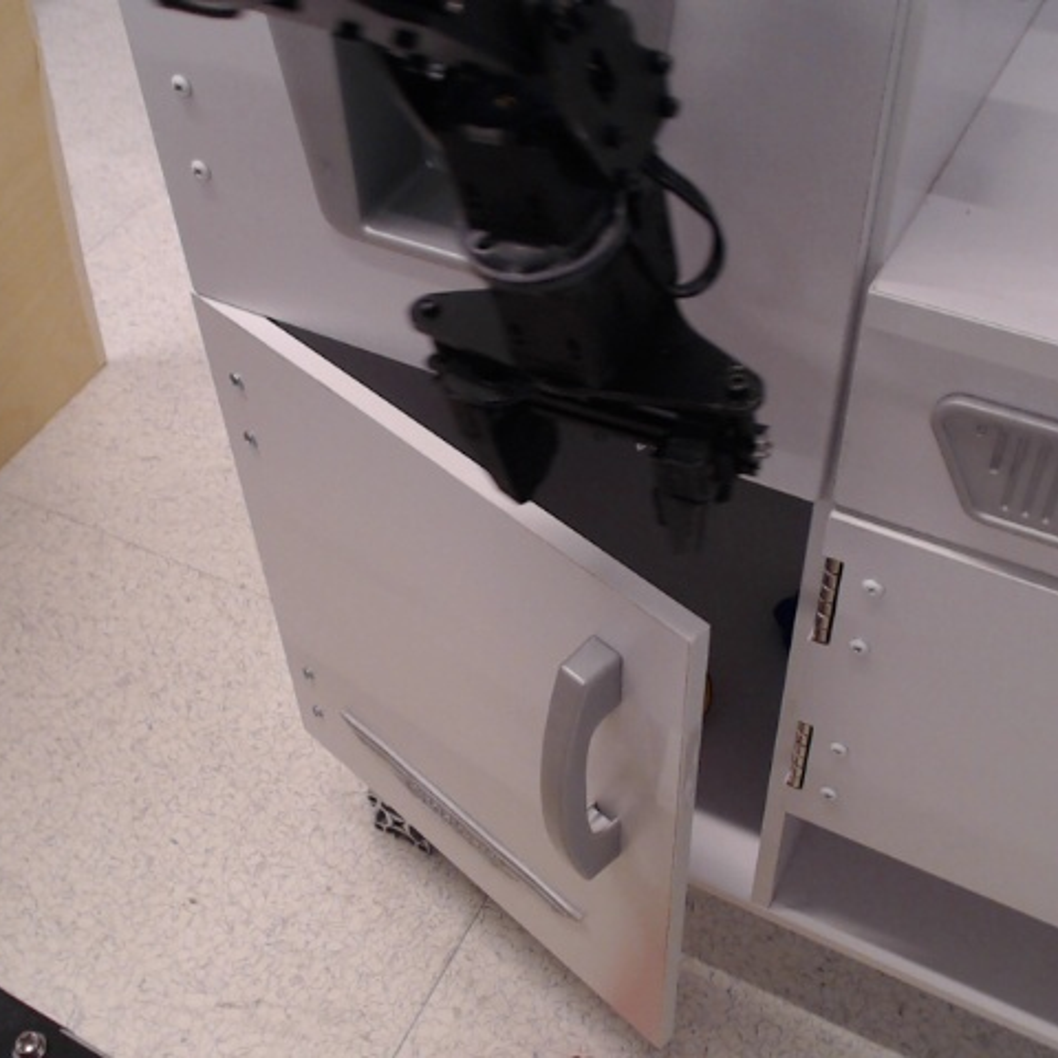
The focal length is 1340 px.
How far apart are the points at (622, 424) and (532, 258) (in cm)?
6.7
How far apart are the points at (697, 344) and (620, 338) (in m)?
0.020
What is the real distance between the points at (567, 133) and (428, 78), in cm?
3.4
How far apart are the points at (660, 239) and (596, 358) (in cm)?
3.8
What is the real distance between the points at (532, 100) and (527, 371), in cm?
8.1
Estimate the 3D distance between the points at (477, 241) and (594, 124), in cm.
4.8
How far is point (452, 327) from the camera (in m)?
0.363
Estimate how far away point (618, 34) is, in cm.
27.6
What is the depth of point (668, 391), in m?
0.334
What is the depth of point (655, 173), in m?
0.328
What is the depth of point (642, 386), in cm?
33.7
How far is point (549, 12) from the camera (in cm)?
24.9
